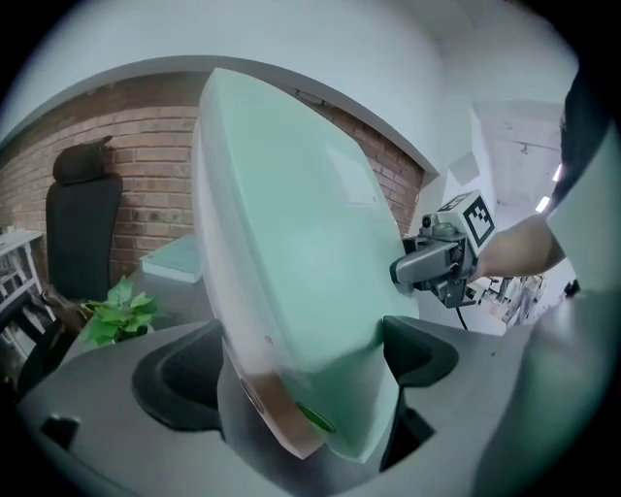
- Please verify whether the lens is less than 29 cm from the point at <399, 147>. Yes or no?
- No.
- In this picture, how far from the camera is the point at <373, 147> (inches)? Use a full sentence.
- Looking through the camera, the point at <373, 147> is about 26.3 in away.
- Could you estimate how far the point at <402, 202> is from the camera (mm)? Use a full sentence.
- In this image, the depth of the point at <402, 202> is roughly 890 mm.
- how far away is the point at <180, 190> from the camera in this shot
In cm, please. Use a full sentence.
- In this image, the depth of the point at <180, 190> is roughly 43.7 cm.
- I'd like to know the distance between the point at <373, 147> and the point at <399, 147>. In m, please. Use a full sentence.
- The direct distance between the point at <373, 147> and the point at <399, 147> works out to 0.184 m.
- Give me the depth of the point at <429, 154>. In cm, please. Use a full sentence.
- From where the picture was taken, the point at <429, 154> is about 67.7 cm away.
